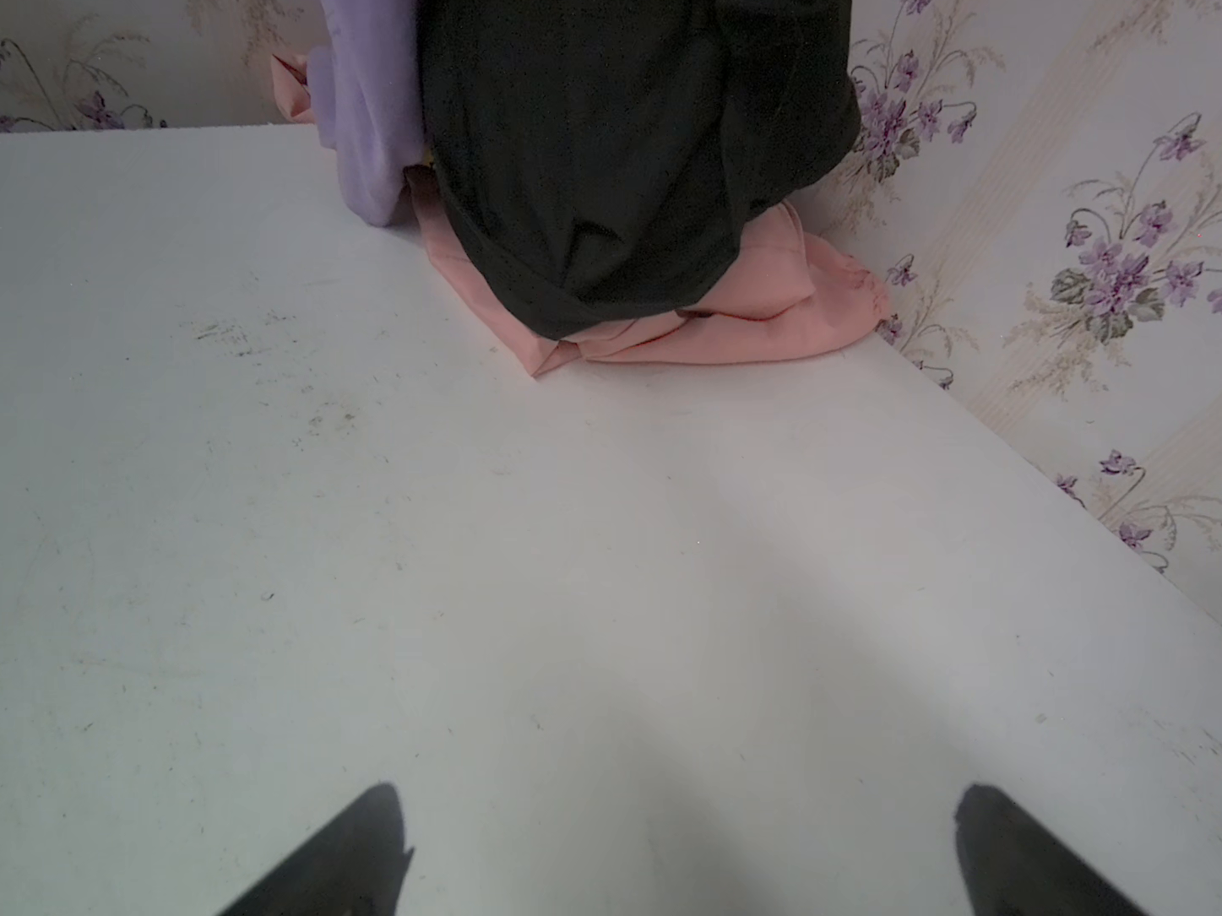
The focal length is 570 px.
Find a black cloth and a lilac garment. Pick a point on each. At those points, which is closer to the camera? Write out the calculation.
Black cloth: pixel (628, 116), depth ~ 27.3 cm
Lilac garment: pixel (364, 69), depth ~ 32.1 cm
Depths: 27.3 < 32.1
Closer to the camera: black cloth
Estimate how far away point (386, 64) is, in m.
0.320
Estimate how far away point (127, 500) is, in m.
0.238
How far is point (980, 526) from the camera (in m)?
0.374
